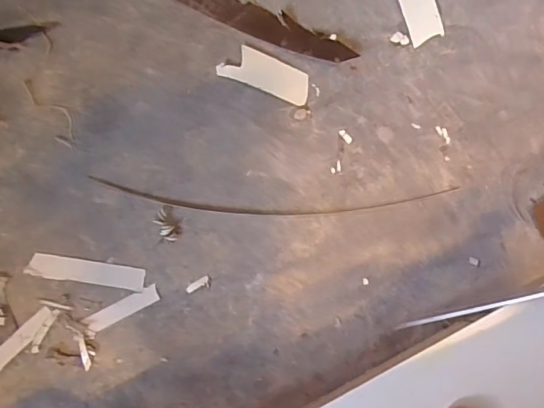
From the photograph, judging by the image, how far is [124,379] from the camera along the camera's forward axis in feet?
1.682

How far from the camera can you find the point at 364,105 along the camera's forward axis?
1.855 ft

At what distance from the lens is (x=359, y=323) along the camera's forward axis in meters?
0.535

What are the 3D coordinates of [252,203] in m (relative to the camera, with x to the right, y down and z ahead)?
(-0.022, -0.001, 0.544)

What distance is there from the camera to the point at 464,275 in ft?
1.813

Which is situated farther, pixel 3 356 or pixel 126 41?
pixel 126 41

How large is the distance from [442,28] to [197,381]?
50.8 cm

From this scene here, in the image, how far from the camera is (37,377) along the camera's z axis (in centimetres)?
50.0

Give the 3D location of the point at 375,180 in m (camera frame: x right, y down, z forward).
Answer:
(0.123, -0.028, 0.557)

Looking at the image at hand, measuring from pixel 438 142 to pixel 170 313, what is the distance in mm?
373

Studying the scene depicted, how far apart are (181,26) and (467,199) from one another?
0.397 metres

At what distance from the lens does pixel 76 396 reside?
1.661ft

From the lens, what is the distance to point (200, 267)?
531mm

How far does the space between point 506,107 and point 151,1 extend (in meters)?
0.448

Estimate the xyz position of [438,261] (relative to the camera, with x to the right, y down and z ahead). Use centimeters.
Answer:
(19.6, 6.8, 55.4)

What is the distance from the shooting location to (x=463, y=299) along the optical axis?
0.550m

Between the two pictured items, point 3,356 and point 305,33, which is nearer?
point 3,356

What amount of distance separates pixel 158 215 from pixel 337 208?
8.02 inches

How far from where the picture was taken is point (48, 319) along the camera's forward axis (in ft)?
1.667

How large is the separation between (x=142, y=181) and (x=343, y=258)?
0.813 feet

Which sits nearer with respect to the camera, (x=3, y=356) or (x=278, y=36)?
(x=3, y=356)
